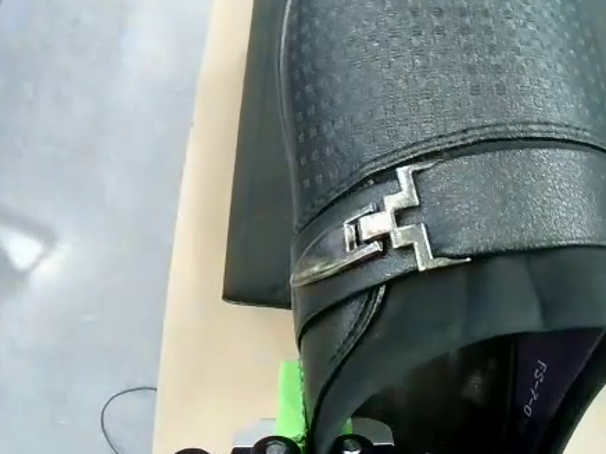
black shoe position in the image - (449, 128)
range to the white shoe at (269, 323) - not in frame
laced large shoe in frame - no
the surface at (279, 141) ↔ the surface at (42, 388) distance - 118.4 centimetres
